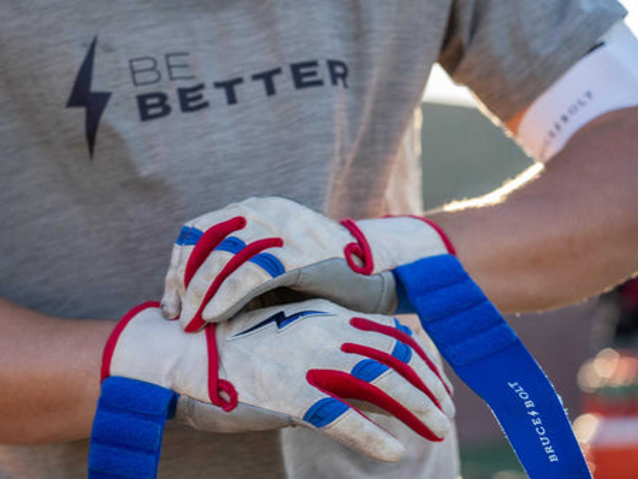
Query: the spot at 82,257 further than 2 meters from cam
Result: No.
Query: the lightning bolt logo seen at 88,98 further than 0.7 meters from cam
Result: Yes.
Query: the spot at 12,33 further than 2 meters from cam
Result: No.
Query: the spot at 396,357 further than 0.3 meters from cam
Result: Yes.
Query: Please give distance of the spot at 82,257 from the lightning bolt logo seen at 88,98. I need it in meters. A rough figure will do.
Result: 0.11 meters.
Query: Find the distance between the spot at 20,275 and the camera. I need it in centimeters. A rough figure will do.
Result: 96 centimeters.
